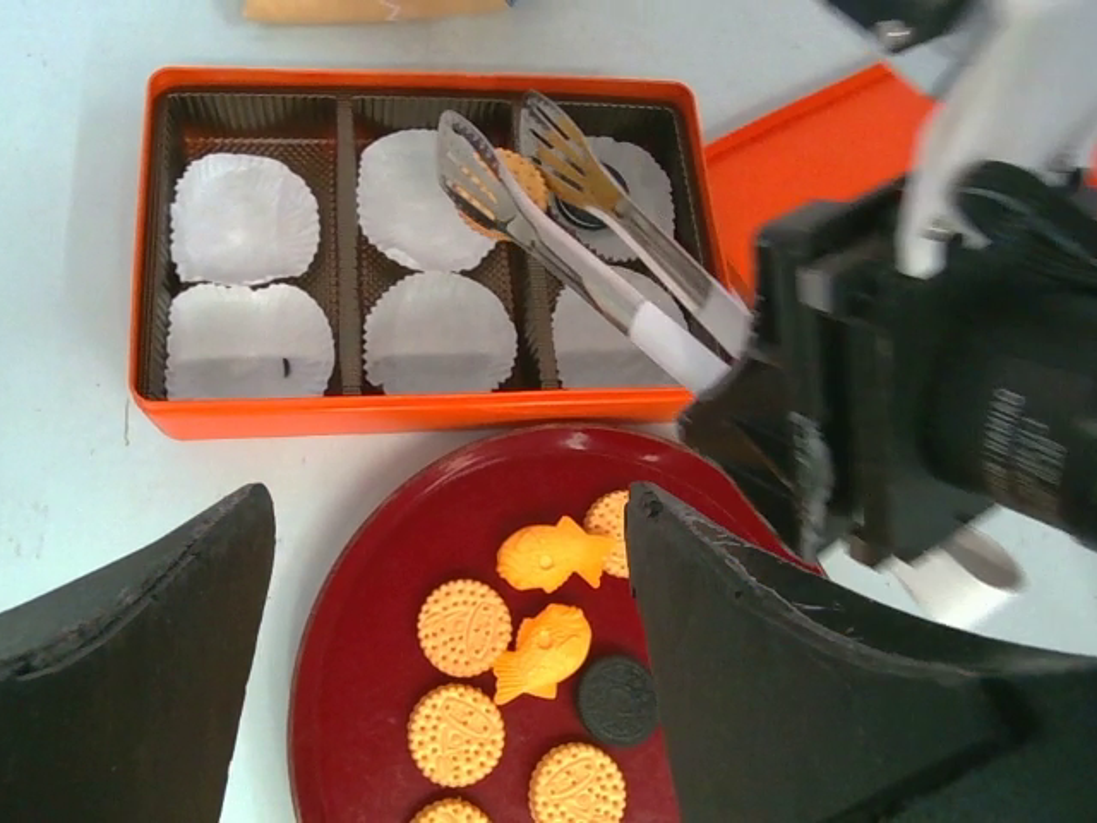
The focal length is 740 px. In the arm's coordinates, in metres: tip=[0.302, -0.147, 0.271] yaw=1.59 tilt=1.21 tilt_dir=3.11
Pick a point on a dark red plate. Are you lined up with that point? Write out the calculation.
Dark red plate: at (525, 479)
Where the gripper would land if it went straight down: (390, 600)
Offset right in the picture ≈ 0.074 m
Offset up in the picture ≈ 0.067 m
Picture right, in the arm's axes = (cos(yaw), sin(yaw)) = (cos(1.59), sin(1.59)) = (-0.019, 1.000)
Picture up, in the arm's axes = (-sin(yaw), cos(yaw)) = (-1.000, -0.019)
Move = offset right × picture right + offset up × picture up = 0.074 × (-0.019, 1.000) + 0.067 × (-1.000, -0.019) = (-0.068, 0.073) m
Target = tip + move = (0.302, -0.147) + (-0.068, 0.073) = (0.234, -0.074) m
Length of the move = √((-0.068)² + 0.073²) = 0.100 m
Lined up (within 0.02 m)? 0.100 ≥ 0.02, so no
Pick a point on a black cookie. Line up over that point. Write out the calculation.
Black cookie: at (616, 684)
Where the gripper would land if it went straight down: (390, 600)
Offset right in the picture ≈ 0.117 m
Offset up in the picture ≈ -0.043 m
Picture right, in the arm's axes = (cos(yaw), sin(yaw)) = (cos(1.59), sin(1.59)) = (-0.019, 1.000)
Picture up, in the arm's axes = (-sin(yaw), cos(yaw)) = (-1.000, -0.019)
Move = offset right × picture right + offset up × picture up = 0.117 × (-0.019, 1.000) + (-0.043) × (-1.000, -0.019) = (0.041, 0.118) m
Target = tip + move = (0.302, -0.147) + (0.041, 0.118) = (0.343, -0.029) m
Length of the move = √(0.041² + 0.118²) = 0.125 m
Lined up before the move (within 0.02 m)? 0.125 ≥ 0.02, so no
